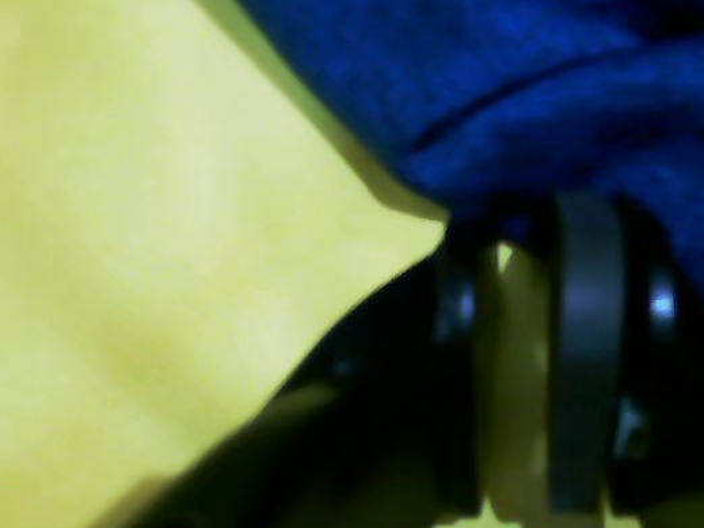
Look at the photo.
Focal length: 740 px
**Question:** How far is point column 673, row 304 from me, looking through this camera?
A. 18 millimetres
B. 83 millimetres
C. 38 millimetres
D. 8 millimetres
**Answer:** B

**Question:** How far back from the lens is point column 91, row 302?
A. 237 millimetres
B. 117 millimetres
C. 58 millimetres
D. 28 millimetres
**Answer:** B

**Question:** Quick check: how far is point column 140, row 359 from point column 493, row 151?
A. 32 millimetres
B. 59 millimetres
**Answer:** B

